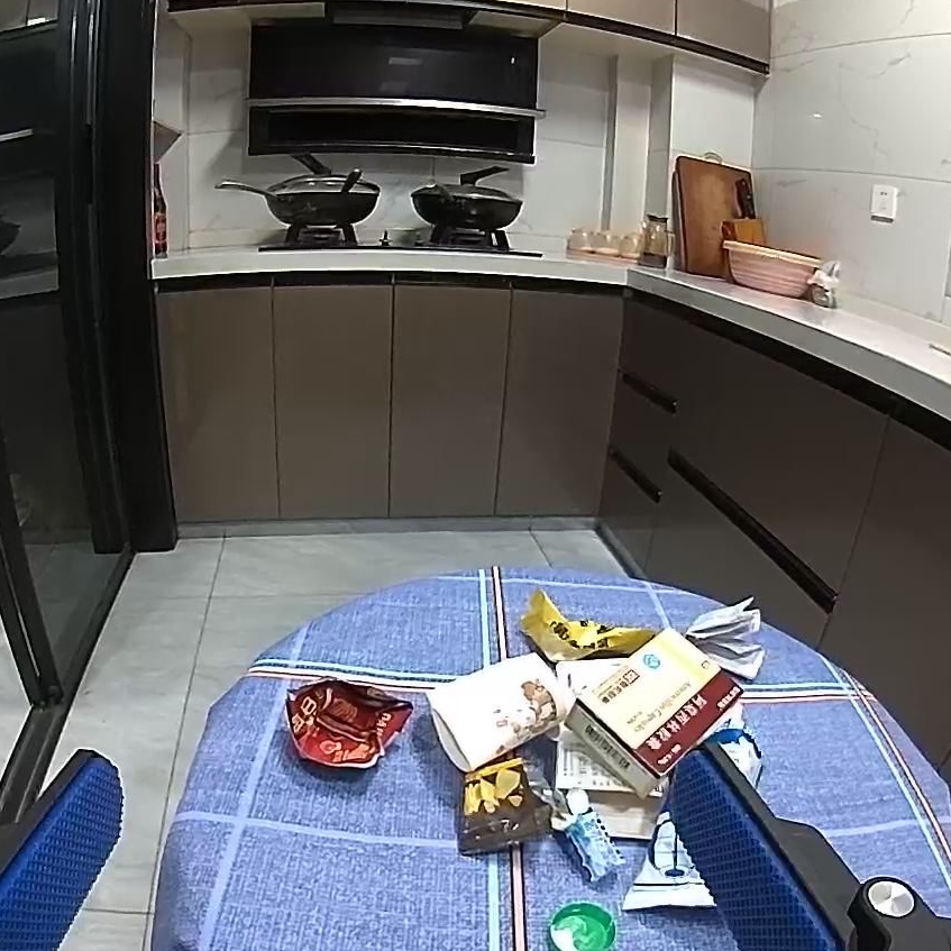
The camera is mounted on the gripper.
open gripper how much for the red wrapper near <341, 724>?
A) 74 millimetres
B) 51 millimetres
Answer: A) 74 millimetres
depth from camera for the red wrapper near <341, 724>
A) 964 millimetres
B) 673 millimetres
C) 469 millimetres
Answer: C) 469 millimetres
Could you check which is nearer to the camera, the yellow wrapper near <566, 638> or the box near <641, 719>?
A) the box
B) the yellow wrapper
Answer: A) the box
